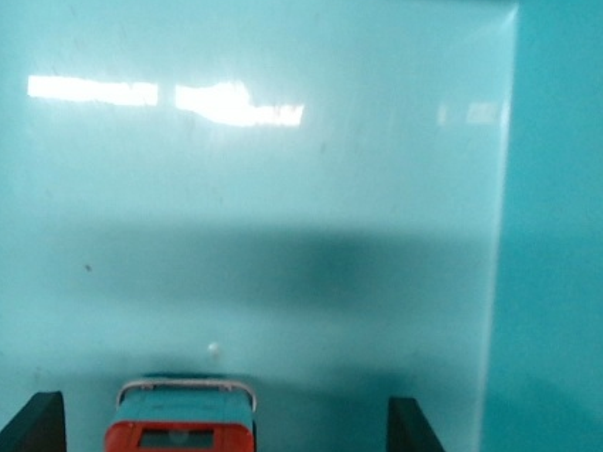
Prompt: Tell me how far it is between the spot at pixel column 139, row 245 and the spot at pixel column 231, row 330.
(a) 5.0 centimetres (b) 2.3 centimetres
Response: (a) 5.0 centimetres

Prompt: Tell me how far it is between the spot at pixel column 378, row 208 and the spot at pixel column 263, row 326.
(a) 6.6 centimetres (b) 9.2 centimetres (c) 18.4 centimetres (d) 13.0 centimetres
Response: (a) 6.6 centimetres

Prompt: Tell me how far it is between the spot at pixel column 227, row 434 and the spot at pixel column 237, row 167.
(a) 9.7 centimetres (b) 31.5 centimetres (c) 5.4 centimetres (d) 17.5 centimetres
Response: (a) 9.7 centimetres

Prompt: Which one is closer up, the spot at pixel column 139, row 245 or the spot at pixel column 227, row 434?
(a) the spot at pixel column 227, row 434 (b) the spot at pixel column 139, row 245
Response: (a) the spot at pixel column 227, row 434

